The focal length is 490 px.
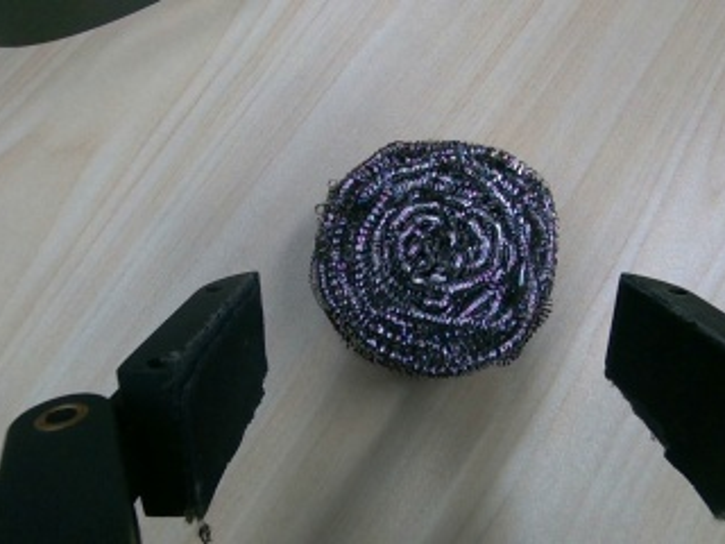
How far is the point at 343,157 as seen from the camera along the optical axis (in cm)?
15.3

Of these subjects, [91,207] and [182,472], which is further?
[91,207]

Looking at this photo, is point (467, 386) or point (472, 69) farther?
point (472, 69)

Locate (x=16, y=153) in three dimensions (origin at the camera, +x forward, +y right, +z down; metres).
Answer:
(0.158, -0.106, -0.037)

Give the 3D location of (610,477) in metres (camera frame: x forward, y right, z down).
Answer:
(0.130, 0.068, 0.056)

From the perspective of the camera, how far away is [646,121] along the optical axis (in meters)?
0.152

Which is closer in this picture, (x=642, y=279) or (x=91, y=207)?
(x=642, y=279)

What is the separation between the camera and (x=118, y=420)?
68 mm

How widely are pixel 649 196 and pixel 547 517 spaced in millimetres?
99

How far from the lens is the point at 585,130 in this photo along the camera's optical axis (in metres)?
0.152

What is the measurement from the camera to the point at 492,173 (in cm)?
11.1

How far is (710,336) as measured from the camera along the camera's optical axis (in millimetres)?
69

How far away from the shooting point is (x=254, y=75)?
0.160 meters

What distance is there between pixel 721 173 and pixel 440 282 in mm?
111

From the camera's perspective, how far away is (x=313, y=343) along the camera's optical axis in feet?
0.463

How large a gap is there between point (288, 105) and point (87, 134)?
6.3cm

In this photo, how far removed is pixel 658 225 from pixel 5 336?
0.194 metres
